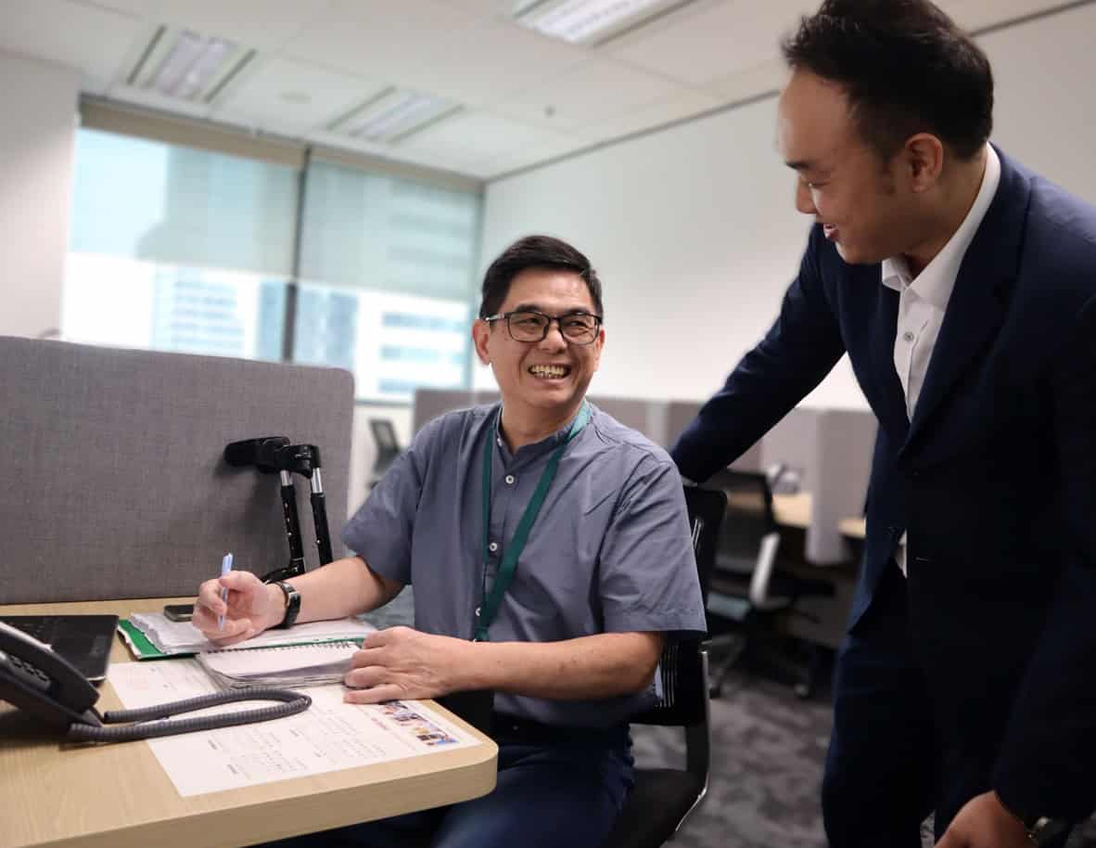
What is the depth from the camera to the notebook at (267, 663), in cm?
101.4
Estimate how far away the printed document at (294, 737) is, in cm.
84.3
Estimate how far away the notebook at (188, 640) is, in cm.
117.6
